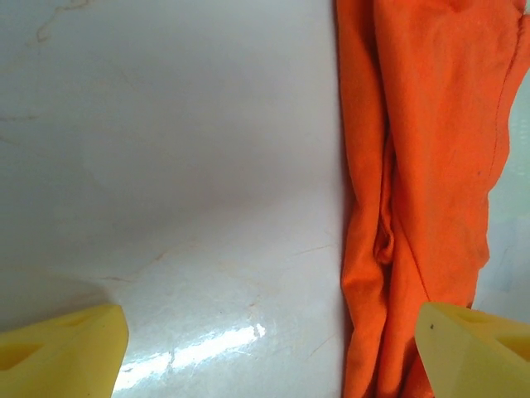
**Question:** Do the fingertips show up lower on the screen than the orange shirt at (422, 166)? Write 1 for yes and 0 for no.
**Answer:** 1

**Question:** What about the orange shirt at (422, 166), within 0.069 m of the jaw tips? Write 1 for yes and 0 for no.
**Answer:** 0

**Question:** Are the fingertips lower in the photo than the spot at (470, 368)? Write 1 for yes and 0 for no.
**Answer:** 0

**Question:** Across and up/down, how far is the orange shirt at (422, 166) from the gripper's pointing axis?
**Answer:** right 0.069 m, up 0.022 m

